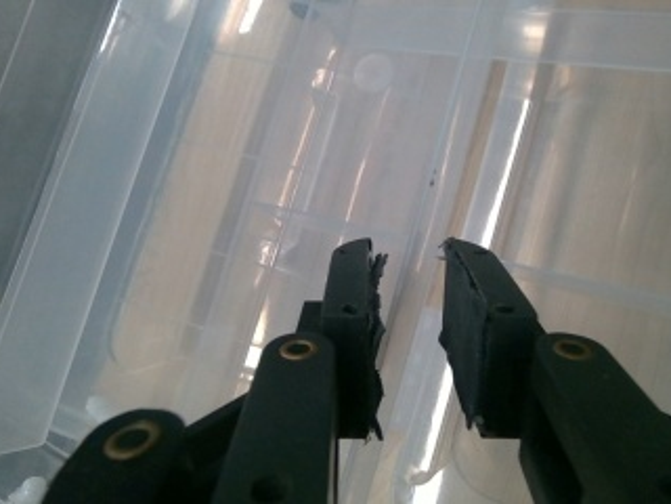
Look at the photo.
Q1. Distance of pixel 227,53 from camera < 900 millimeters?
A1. yes

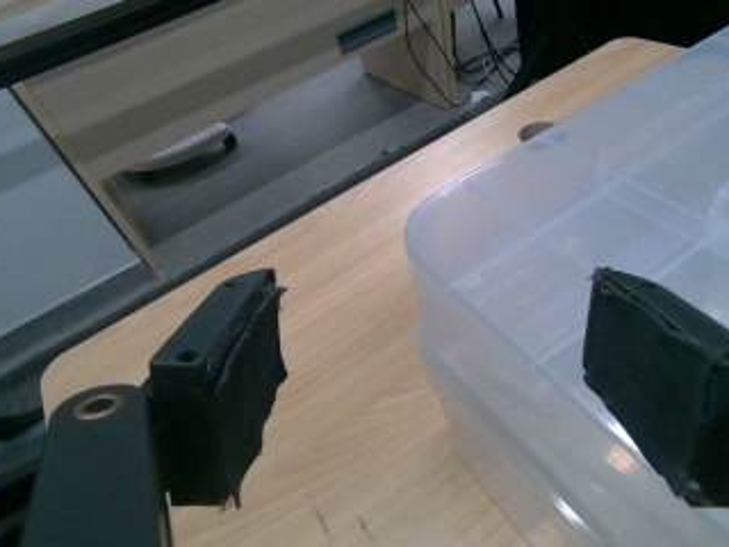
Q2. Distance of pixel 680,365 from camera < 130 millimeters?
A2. yes

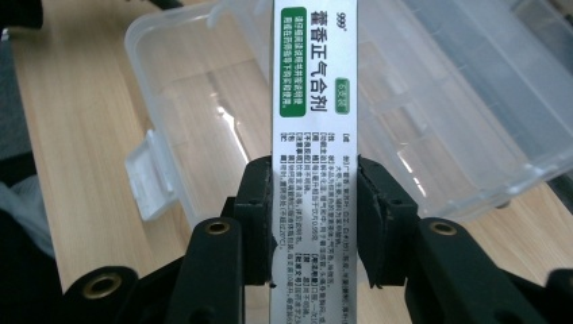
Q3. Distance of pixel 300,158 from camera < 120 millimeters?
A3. yes

